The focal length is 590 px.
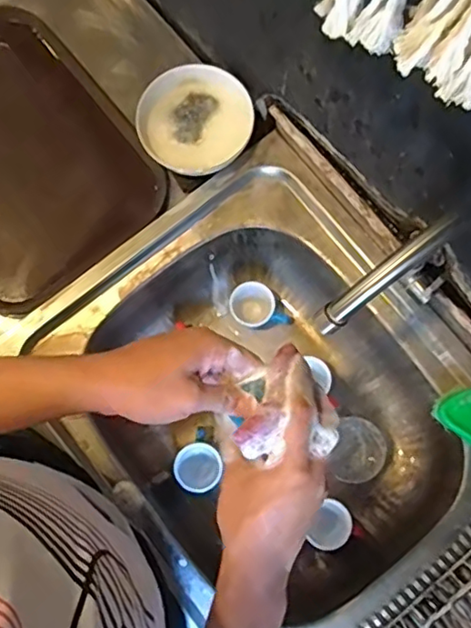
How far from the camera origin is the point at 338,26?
1.346ft

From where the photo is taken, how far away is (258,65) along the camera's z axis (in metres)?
0.73

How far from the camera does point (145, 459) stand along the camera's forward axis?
0.82m

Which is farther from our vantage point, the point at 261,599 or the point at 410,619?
the point at 410,619

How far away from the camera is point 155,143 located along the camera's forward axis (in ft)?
2.55

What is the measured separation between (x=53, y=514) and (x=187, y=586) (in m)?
0.38

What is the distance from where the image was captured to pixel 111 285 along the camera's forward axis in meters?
0.76

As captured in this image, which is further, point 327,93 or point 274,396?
point 327,93

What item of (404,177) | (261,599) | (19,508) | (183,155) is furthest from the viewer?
(183,155)

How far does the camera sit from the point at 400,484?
814 mm

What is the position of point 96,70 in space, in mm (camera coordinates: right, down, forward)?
(-194, -340, 833)

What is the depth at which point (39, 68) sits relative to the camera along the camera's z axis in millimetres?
818

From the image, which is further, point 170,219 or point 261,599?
point 170,219

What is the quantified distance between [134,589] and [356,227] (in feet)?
1.70

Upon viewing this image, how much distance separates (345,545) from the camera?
0.78 meters

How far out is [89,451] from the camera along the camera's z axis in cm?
72.6

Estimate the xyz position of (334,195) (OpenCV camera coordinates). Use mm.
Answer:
(125, -149, 753)

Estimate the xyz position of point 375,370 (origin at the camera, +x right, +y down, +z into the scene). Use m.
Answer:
(0.200, 0.081, 0.841)

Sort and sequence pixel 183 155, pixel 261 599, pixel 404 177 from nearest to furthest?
pixel 261 599
pixel 404 177
pixel 183 155

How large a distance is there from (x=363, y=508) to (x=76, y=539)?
0.54 m

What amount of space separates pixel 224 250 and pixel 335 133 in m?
0.24

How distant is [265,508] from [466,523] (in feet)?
1.18

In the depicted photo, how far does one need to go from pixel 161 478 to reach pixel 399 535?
32.3cm
